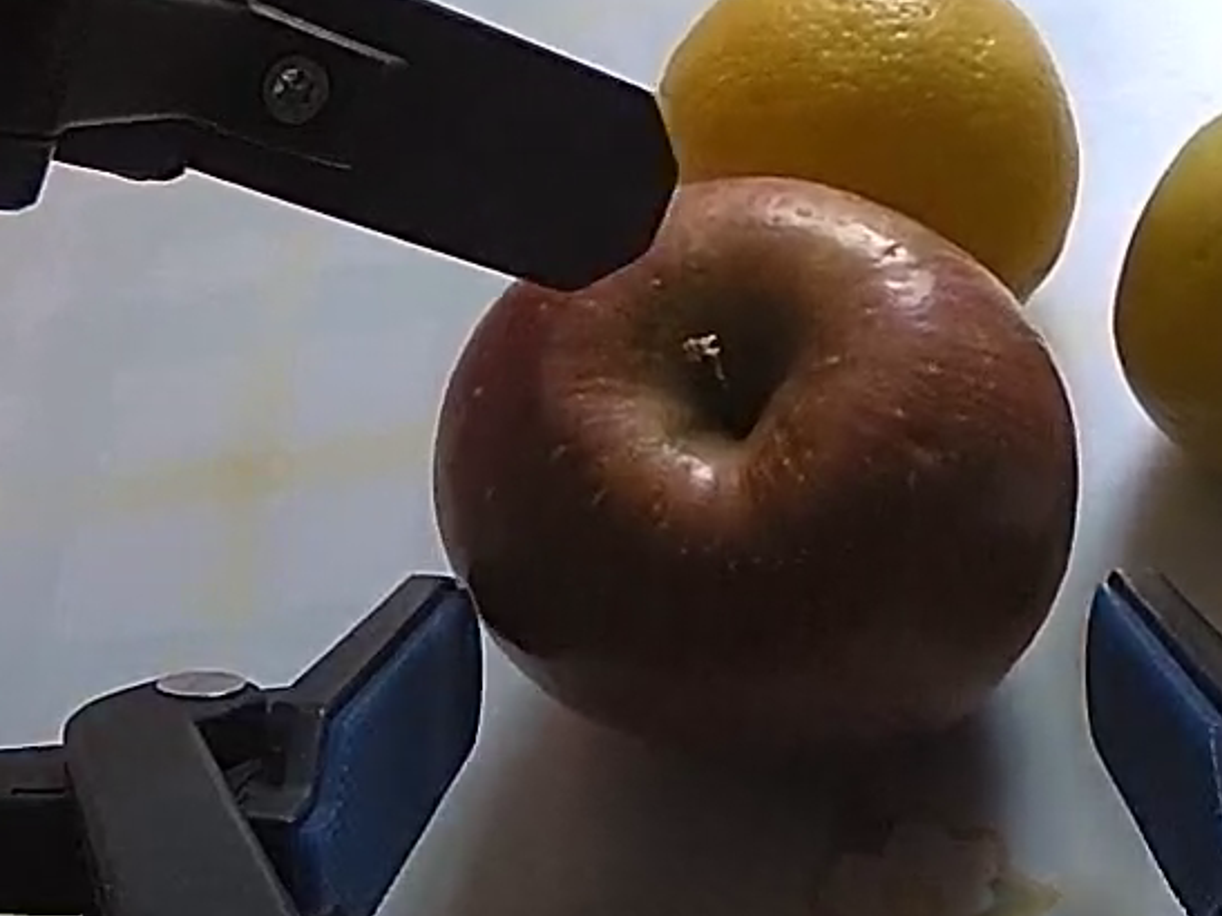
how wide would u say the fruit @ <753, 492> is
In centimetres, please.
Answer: 5.5 centimetres
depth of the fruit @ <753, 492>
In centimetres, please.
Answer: 13.0 centimetres
